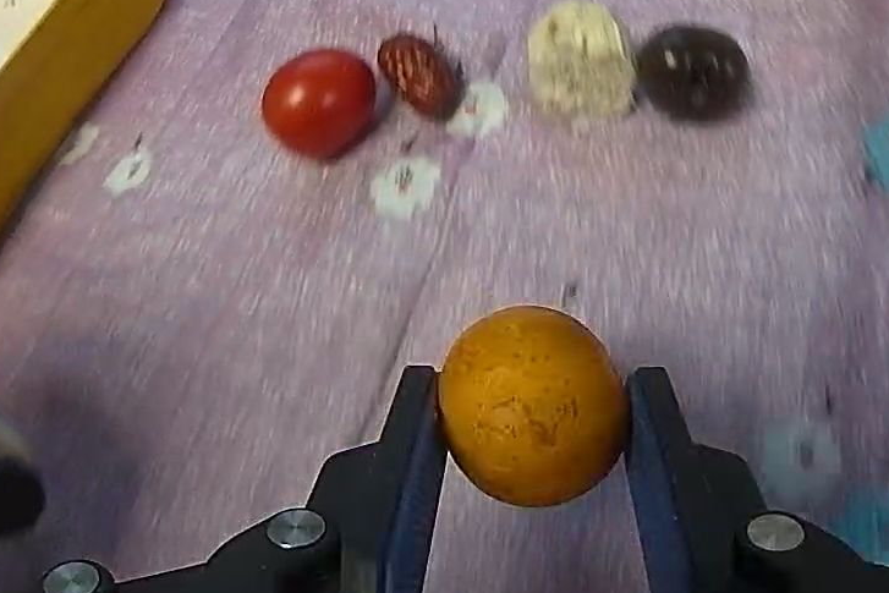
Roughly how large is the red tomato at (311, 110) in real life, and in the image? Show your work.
True size: about 3.1 cm
Edges: (279, 140), (365, 61)
Size in the image = sqrt((365 - 279)^2 + (140 - 61)^2) = 117 px
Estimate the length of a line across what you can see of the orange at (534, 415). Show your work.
True size: about 3.0 cm
Edges: (488, 315), (573, 498)
Size in the image = sqrt((573 - 488)^2 + (498 - 315)^2) = 202 px
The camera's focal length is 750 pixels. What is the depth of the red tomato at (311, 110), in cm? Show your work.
Distance from the camera = focal length * true size / size in the image = 750 * 3.1 / 117 = 19.9 cm
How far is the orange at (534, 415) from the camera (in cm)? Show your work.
Distance from the camera = focal length * true size / size in the image = 750 * 3.0 / 202 = 11.1 cm
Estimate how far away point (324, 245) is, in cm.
18.8
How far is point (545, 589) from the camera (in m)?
0.130
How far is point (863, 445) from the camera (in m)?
0.134
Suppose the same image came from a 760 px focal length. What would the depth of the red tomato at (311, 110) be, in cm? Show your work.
Distance from the camera = focal length * true size / size in the image = 760 * 3.1 / 117 = 20.1 cm
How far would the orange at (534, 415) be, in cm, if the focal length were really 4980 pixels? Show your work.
Distance from the camera = focal length * true size / size in the image = 4980 * 3.0 / 202 = 74.0 cm
